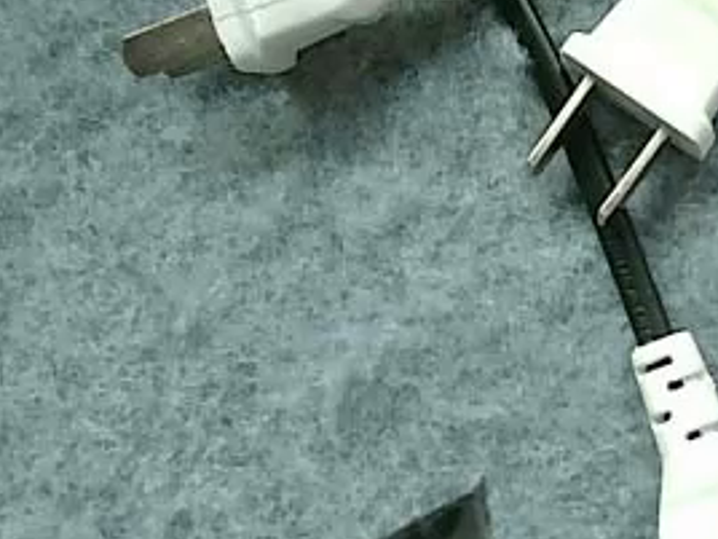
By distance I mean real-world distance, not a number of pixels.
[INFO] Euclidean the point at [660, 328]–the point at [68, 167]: 10 centimetres
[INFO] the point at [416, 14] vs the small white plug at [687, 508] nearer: The small white plug at [687, 508]
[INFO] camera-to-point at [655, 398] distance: 16 centimetres
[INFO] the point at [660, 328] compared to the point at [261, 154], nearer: The point at [660, 328]
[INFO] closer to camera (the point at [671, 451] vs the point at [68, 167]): The point at [671, 451]
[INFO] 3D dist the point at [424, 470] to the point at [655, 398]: 4 centimetres
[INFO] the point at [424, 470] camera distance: 18 centimetres
